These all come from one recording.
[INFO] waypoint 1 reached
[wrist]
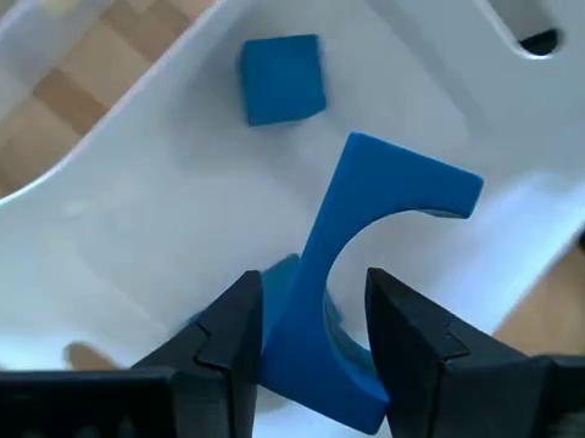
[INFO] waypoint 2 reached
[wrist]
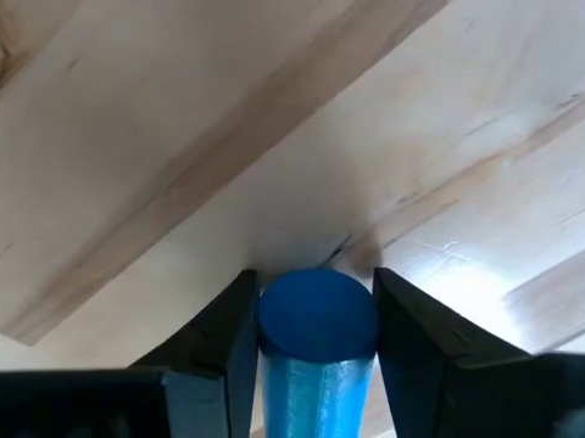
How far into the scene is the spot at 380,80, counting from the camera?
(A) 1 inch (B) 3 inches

B

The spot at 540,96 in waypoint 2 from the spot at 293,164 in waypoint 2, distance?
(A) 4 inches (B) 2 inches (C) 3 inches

B

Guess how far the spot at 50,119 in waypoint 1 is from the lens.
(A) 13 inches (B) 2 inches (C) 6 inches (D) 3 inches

C

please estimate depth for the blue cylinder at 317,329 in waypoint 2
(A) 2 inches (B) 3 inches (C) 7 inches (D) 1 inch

B

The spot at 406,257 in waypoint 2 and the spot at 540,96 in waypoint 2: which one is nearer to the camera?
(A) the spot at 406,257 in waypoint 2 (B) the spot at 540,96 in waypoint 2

B

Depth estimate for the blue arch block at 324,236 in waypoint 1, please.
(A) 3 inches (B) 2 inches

A

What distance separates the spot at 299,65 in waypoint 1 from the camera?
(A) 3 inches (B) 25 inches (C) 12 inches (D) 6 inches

D

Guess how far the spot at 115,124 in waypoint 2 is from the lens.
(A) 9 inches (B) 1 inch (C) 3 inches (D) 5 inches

C

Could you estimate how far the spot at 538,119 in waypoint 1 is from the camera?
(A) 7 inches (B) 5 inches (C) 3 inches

A

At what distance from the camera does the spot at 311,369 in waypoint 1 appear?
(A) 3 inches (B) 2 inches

A

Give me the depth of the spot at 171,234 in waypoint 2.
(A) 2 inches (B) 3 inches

B

